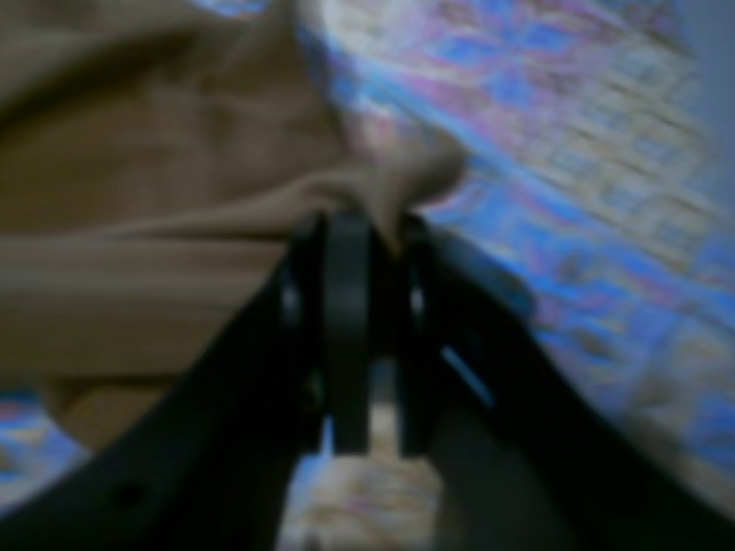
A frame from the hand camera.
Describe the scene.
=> A blurry close-up shows dark gripper jaws at a piece of brown fabric with folds in it. The fabric lies over a colourful patterned surface with blue, pink and cream areas. A plain grey-blue area is visible at the upper right.
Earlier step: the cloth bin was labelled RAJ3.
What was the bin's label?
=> RAJ3
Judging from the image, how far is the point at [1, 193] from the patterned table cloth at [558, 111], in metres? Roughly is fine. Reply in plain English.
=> I'd say 0.24 meters.
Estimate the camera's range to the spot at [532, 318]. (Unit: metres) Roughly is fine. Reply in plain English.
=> The spot at [532, 318] sits about 0.24 meters away.
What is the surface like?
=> A multicoloured patterned covering, mostly blue, pink and cream
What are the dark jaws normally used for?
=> Gripping and holding objects
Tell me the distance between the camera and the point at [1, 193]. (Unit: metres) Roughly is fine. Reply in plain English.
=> Approximately 0.23 meters.
